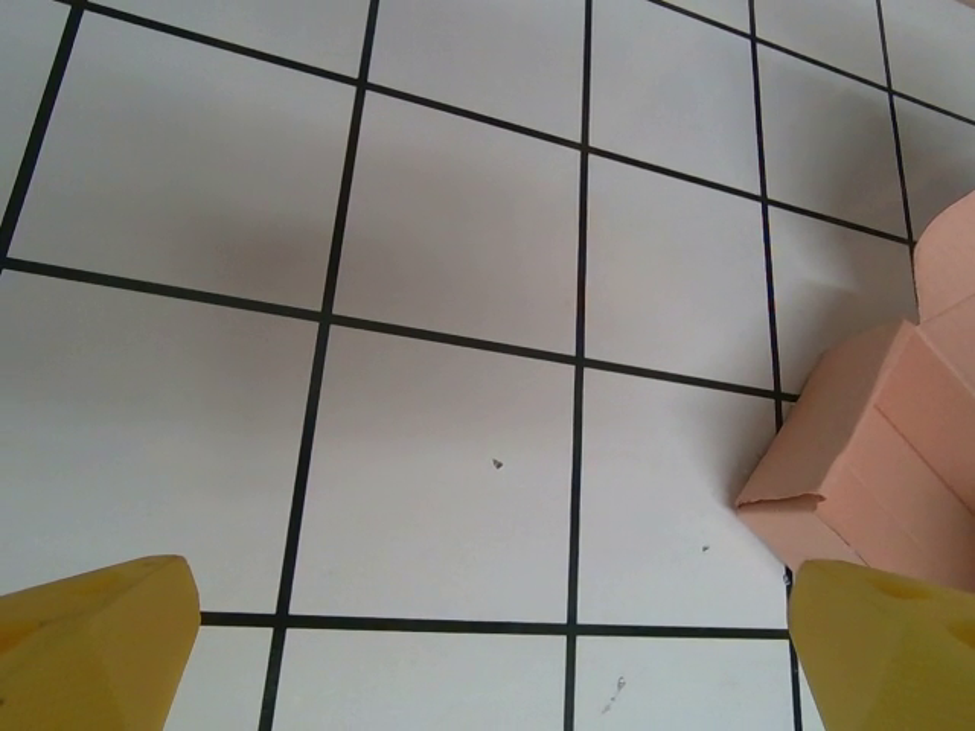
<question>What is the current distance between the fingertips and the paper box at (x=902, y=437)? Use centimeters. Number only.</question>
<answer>25.6</answer>
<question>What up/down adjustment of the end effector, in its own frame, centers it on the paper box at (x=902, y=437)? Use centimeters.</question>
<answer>down 7.5</answer>
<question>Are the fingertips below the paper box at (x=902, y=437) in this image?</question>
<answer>yes</answer>
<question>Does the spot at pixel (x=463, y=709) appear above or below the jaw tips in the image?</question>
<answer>below</answer>
